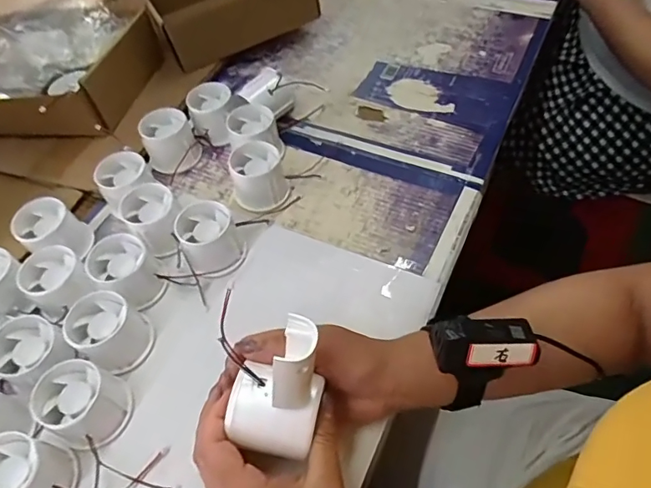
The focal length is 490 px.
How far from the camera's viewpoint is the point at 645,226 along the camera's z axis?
887mm

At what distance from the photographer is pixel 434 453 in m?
0.506

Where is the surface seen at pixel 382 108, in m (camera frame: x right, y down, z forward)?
(0.070, -0.166, 0.592)

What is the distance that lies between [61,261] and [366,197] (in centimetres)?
29.6

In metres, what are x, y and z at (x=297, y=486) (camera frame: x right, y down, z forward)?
(-0.017, 0.150, 0.302)

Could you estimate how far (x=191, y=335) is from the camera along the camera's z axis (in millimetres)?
429

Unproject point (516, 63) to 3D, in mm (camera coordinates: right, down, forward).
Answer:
(247, -235, 624)

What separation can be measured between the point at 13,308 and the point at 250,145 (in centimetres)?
26.3

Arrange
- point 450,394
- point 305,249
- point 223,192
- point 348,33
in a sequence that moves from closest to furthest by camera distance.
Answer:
point 450,394
point 305,249
point 223,192
point 348,33

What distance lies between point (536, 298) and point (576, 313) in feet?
0.100

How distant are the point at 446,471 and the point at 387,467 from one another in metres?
0.061

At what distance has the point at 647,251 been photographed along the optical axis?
91.6 cm

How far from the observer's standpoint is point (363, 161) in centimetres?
53.8

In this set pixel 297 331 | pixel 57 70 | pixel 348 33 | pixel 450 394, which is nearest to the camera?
pixel 297 331

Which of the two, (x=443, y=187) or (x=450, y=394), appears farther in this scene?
(x=443, y=187)

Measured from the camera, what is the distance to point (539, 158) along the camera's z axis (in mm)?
792

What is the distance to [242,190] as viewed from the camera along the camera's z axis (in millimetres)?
489

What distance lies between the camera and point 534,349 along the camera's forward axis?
1.062ft

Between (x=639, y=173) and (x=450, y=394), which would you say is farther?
(x=639, y=173)

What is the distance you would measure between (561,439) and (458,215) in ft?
0.767

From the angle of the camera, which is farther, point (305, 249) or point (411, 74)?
point (411, 74)

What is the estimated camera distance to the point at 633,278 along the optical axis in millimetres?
369

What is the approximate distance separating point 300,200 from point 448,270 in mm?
170
